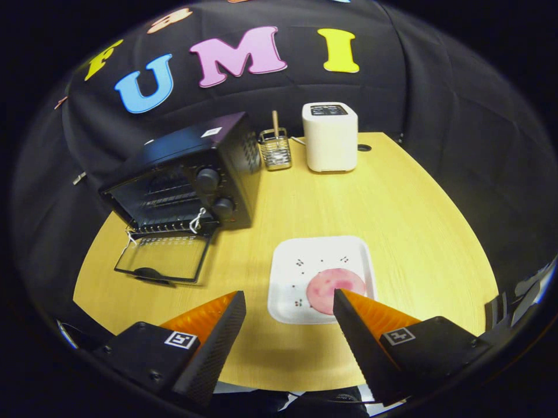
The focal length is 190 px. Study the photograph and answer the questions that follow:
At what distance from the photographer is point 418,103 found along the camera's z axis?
1.894 ft

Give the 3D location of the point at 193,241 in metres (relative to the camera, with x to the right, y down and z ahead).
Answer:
(-0.188, 0.080, 0.384)

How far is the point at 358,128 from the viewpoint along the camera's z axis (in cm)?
78.2

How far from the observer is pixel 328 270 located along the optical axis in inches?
10.95

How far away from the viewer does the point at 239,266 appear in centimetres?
32.2

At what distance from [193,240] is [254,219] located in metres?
0.148

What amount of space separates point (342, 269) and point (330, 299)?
0.060m

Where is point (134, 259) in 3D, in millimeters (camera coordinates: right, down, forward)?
(-382, 145, 375)

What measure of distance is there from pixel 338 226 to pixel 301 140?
1.463ft

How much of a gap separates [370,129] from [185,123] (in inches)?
34.55

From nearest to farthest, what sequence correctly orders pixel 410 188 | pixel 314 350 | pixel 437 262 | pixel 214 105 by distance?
pixel 314 350, pixel 437 262, pixel 410 188, pixel 214 105

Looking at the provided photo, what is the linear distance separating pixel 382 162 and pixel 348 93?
461 millimetres

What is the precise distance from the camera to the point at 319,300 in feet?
0.799

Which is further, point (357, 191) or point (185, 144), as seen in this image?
point (357, 191)

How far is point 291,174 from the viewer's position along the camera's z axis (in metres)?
0.500

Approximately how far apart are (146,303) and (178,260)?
5.72 inches

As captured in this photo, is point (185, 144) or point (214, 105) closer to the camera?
point (185, 144)

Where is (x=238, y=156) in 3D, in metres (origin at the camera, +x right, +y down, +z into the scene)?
(-0.074, -0.108, 0.324)

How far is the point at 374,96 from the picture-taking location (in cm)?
64.4

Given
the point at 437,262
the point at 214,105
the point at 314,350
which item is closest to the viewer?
the point at 314,350

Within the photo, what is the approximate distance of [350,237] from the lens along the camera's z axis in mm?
315

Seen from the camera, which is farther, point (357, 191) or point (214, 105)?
point (214, 105)

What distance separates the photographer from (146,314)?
0.861 feet
